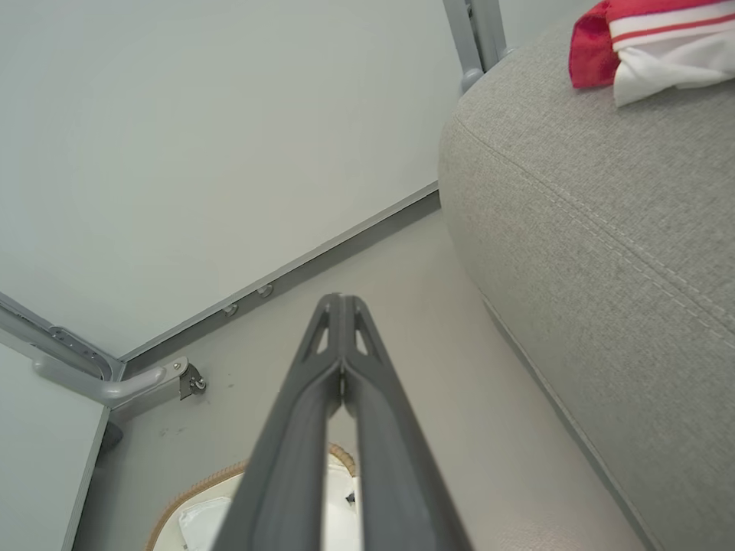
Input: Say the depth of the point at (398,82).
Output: 60.8 cm
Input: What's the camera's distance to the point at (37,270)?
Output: 64.5 cm
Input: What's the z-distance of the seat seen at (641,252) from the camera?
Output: 20.4 cm
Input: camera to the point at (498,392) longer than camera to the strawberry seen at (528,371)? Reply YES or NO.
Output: There isn't a strawberry in this view.
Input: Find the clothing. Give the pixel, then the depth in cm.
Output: (673,39), 20.7 cm
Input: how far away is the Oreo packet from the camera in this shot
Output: This image doesn't seem to have an Oreo packet in it.
